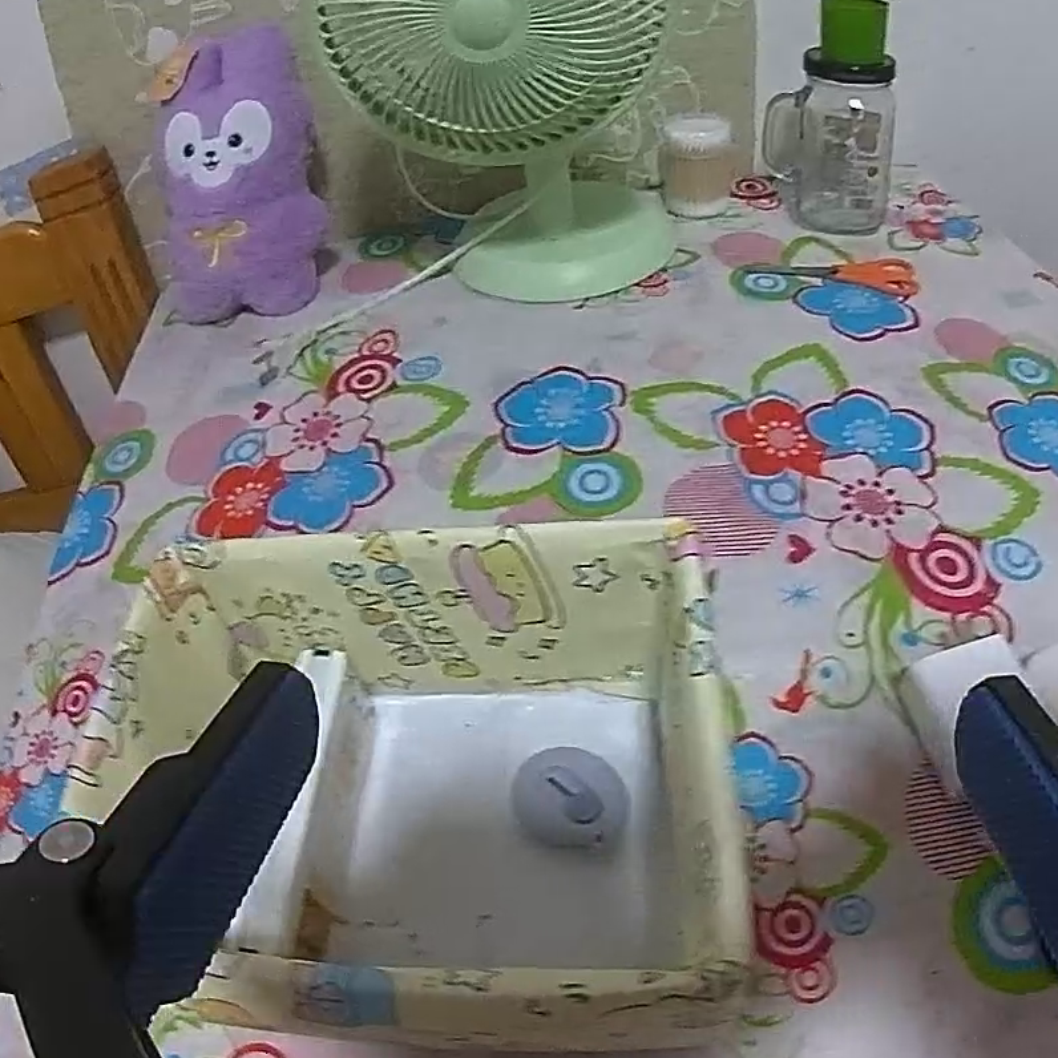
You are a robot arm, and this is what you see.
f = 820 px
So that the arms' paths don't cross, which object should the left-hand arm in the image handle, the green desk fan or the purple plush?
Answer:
The purple plush.
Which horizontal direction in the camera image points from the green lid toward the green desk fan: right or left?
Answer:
Left.
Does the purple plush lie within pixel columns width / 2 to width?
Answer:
No.
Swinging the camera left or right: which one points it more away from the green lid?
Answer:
Left.
